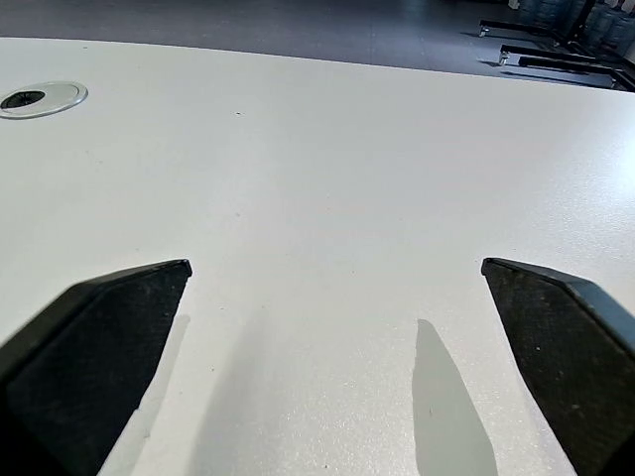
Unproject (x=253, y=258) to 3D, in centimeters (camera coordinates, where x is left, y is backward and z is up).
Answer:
(3.6, -13.8, -0.3)

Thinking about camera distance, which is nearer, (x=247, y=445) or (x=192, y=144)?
(x=247, y=445)

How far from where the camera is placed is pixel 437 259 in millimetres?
143

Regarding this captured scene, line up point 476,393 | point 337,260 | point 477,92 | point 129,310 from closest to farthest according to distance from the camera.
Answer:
point 129,310 < point 476,393 < point 337,260 < point 477,92

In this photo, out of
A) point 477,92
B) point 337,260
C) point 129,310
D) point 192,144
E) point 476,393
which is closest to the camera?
point 129,310

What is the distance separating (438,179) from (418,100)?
9.7 cm

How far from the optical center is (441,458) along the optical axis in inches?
3.61

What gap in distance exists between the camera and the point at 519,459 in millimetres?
90

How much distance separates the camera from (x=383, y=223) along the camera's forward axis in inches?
6.17

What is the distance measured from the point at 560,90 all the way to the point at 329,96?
8.20 inches

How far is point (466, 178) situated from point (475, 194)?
1.5 cm

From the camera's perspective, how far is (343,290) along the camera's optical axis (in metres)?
0.13

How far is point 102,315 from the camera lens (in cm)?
6.4

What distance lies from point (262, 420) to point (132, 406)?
0.04m

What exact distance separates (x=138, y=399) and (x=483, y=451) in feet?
0.32

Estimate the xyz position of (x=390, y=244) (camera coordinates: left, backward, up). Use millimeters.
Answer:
(-29, -148, 4)

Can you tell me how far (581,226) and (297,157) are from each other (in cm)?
16.4

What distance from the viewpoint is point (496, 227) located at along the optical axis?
0.522ft

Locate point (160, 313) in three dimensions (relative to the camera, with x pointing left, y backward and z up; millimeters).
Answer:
(48, -84, -17)

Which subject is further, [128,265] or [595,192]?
[595,192]

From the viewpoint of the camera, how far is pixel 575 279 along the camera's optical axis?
70 mm

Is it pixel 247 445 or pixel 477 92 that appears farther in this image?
pixel 477 92

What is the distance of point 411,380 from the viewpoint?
0.11 metres
